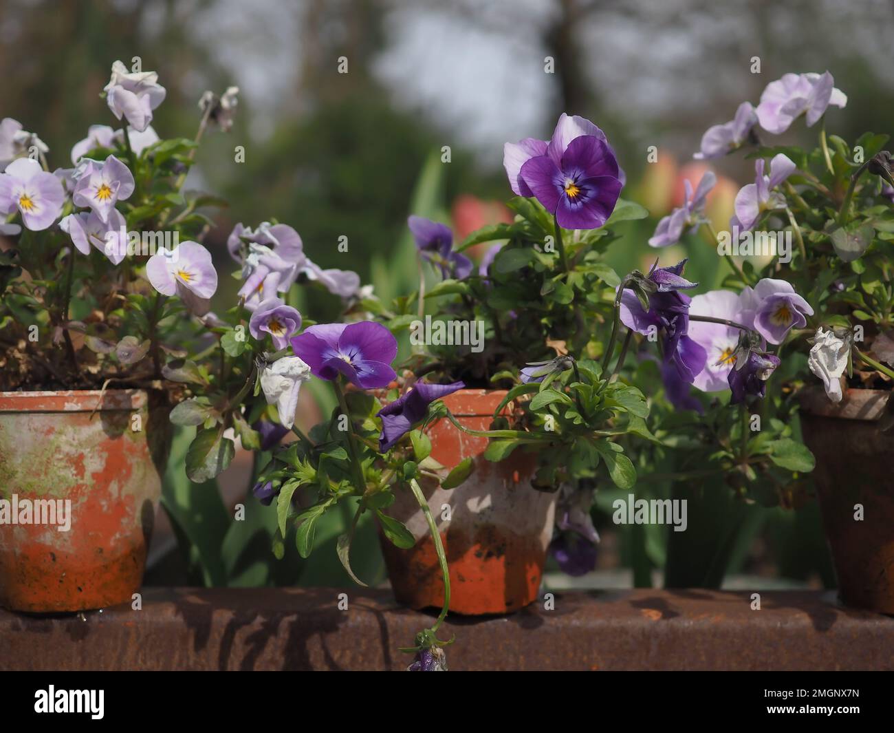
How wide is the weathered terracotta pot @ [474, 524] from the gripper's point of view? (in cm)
10.9 centimetres
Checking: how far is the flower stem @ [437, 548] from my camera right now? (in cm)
59.9 centimetres
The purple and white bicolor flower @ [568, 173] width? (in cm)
5.6 centimetres
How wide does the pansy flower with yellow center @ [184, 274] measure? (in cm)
3.3 centimetres
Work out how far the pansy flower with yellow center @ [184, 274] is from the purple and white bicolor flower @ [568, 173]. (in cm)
18.4 centimetres
